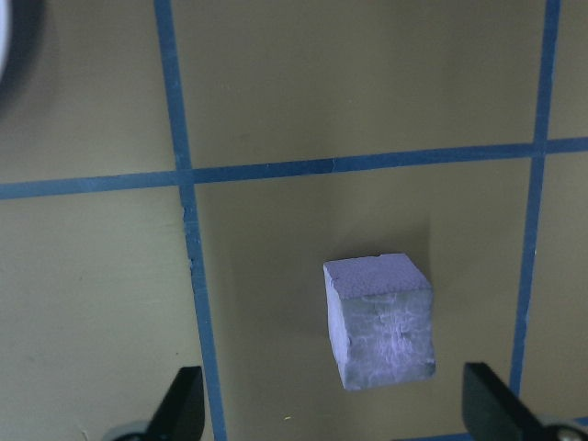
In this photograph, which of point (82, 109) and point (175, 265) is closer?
point (82, 109)

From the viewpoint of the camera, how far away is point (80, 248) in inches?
9.94

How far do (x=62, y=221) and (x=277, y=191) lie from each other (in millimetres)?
127

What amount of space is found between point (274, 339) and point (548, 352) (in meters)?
0.195

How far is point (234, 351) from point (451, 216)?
6.47 inches

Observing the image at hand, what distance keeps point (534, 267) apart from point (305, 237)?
154 mm

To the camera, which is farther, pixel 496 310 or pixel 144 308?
pixel 496 310

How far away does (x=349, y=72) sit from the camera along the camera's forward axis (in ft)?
0.779

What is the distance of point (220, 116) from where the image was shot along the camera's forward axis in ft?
0.782

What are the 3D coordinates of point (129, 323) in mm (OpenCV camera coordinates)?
(-107, 67, 268)

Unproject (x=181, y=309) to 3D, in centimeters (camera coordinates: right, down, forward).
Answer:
(-7.4, 5.8, 26.8)

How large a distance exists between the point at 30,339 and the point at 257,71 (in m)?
0.217

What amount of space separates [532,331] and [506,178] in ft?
0.371

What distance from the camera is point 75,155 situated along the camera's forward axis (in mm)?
238

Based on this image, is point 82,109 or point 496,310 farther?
point 496,310

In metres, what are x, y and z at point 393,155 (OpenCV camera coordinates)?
(0.056, -0.037, 0.252)

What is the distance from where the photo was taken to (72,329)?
0.873 feet

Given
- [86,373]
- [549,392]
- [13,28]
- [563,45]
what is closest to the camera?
[13,28]

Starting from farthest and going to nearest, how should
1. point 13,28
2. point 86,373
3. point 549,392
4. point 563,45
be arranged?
1. point 549,392
2. point 86,373
3. point 563,45
4. point 13,28

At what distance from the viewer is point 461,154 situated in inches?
10.06

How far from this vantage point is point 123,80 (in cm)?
22.9

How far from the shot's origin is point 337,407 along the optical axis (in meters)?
0.298

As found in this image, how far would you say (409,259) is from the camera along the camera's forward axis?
0.271m
